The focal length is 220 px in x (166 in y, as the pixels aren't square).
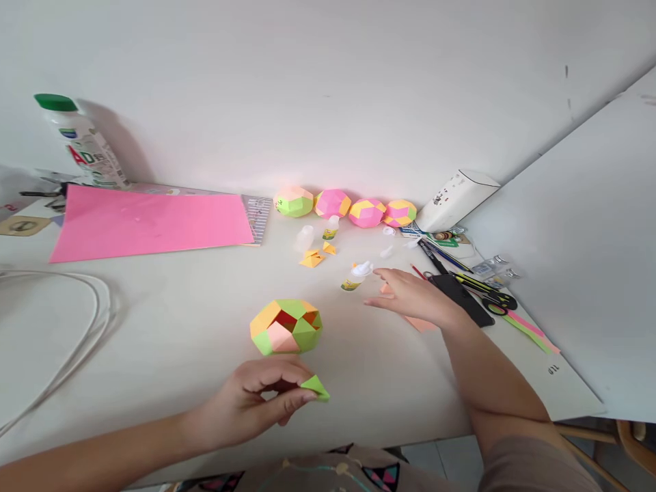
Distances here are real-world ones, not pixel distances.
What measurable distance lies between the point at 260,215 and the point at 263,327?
356mm

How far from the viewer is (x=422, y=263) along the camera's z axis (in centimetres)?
51.7

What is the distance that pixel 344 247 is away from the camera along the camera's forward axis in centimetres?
50.0

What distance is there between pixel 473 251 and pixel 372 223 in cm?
32.5

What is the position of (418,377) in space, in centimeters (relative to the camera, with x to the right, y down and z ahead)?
(14.1, 27.1, 33.1)

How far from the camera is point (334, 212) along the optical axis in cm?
51.9

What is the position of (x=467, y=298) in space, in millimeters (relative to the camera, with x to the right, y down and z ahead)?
(299, 148, 458)

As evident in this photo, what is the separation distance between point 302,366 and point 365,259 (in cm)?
32.1

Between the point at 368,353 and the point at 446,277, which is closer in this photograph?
the point at 368,353

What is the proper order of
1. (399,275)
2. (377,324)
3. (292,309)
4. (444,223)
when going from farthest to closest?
(444,223), (377,324), (399,275), (292,309)

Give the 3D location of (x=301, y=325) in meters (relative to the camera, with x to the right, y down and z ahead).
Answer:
(-0.033, 0.129, 0.265)

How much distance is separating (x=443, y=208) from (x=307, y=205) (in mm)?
346

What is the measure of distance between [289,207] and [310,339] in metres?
0.354

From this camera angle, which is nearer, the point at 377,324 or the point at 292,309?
the point at 292,309

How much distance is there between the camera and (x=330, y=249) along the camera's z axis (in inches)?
19.03

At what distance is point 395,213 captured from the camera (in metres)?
0.547

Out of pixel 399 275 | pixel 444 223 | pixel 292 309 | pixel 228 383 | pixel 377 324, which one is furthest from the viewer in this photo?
pixel 444 223

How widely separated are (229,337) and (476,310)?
46.3 centimetres

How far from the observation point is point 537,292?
486 millimetres

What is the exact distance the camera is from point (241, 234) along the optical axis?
18.06 inches

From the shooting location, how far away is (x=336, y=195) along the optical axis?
0.517 meters

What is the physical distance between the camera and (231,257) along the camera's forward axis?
1.356 feet
